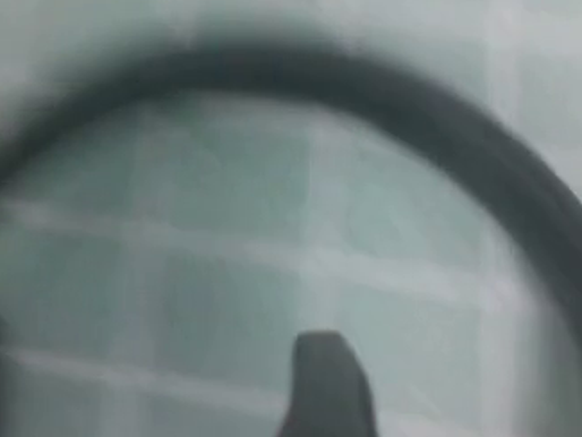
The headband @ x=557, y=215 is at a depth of 344 millimeters.
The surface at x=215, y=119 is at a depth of 357 millimeters.
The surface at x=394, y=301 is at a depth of 342 millimeters.
